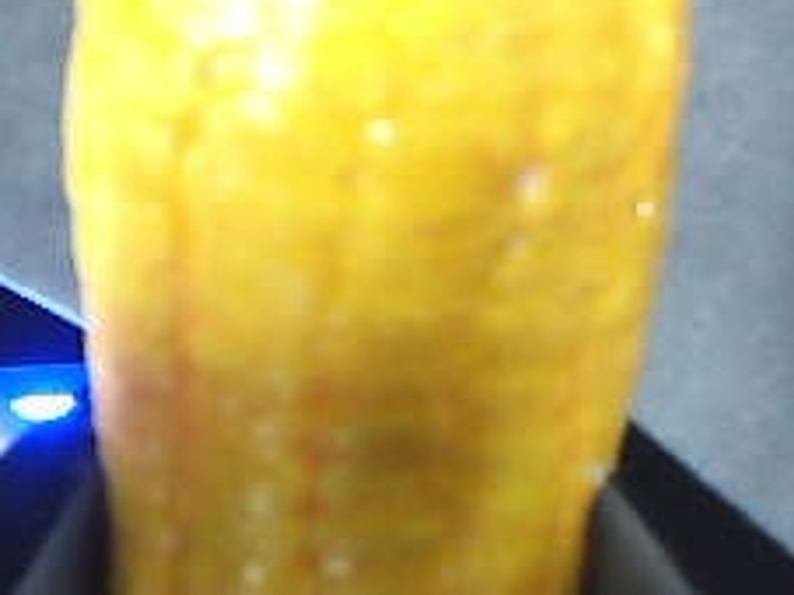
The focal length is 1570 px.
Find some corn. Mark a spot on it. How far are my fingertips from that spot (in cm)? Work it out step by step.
Where the fingertips would meet: pixel (355, 418), depth ≈ 13.4 cm
Corn: pixel (383, 264), depth ≈ 9.4 cm
Forward = object depth − fingertip depth = 9.4 − 13.4 = -4.0 cm
Right of the fingertips ≈ 0.2 cm
Down from the fingertips ≈ -1.7 cm
Straight-line distance = √(forward² + right² + down²) = √((-4.0)² + 0.2² + (-1.7)²) = 4.4 cm
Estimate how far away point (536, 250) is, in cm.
9.6
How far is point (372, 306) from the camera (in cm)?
9.5
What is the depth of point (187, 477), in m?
0.102
